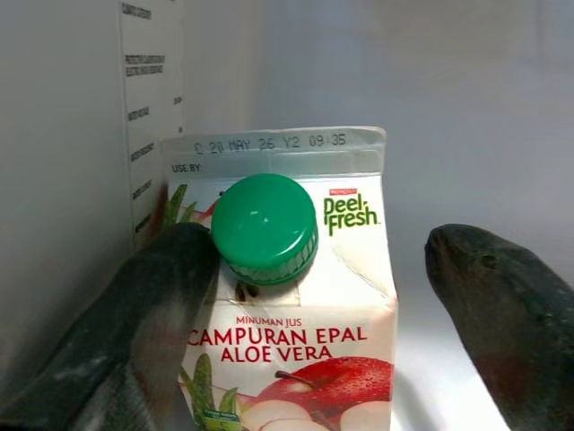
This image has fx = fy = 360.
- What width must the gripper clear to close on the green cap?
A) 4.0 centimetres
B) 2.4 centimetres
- B
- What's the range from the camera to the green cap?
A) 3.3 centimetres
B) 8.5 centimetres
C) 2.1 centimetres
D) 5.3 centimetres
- B
